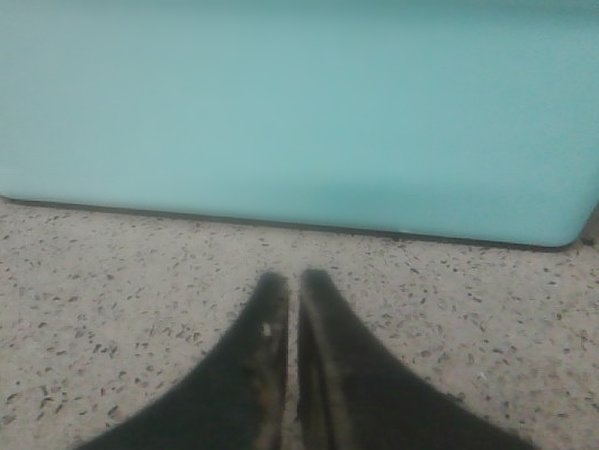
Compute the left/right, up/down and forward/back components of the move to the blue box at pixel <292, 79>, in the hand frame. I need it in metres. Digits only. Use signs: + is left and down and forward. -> [-0.001, -0.042, +0.069]
